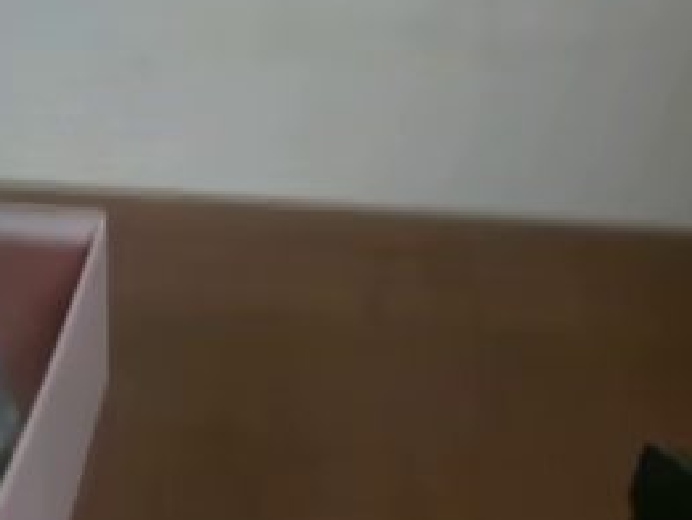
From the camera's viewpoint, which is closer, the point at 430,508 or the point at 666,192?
the point at 430,508

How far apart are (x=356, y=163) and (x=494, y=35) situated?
0.13 metres

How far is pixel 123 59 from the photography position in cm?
58.6

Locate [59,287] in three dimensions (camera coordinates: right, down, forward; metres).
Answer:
(-0.136, 0.014, 0.396)

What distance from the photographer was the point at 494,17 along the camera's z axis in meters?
0.60

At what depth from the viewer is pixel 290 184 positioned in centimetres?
64.2

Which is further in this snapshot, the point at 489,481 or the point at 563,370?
the point at 563,370

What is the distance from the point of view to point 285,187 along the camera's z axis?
64.3 centimetres

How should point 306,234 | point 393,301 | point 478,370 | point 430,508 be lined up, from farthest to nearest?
1. point 306,234
2. point 393,301
3. point 478,370
4. point 430,508

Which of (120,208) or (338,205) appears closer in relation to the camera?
(120,208)

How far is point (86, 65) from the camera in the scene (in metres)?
0.58

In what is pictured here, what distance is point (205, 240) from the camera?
57.6cm

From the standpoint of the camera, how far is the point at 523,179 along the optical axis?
2.154 ft

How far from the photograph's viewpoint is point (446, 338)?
0.51 meters

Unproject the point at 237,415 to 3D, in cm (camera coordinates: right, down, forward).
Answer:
(-5.4, 7.4, 42.0)

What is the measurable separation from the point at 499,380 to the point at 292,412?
0.12 metres

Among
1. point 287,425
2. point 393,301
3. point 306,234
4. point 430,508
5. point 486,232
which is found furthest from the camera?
point 486,232

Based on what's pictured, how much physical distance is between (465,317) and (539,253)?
11.1 cm

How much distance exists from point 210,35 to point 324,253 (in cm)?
17.0

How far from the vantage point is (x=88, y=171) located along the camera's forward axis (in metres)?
0.62

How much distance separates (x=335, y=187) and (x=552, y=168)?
0.507 ft

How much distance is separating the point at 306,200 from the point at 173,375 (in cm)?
24.1

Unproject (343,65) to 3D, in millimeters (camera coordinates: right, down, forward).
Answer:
(-3, -136, 603)
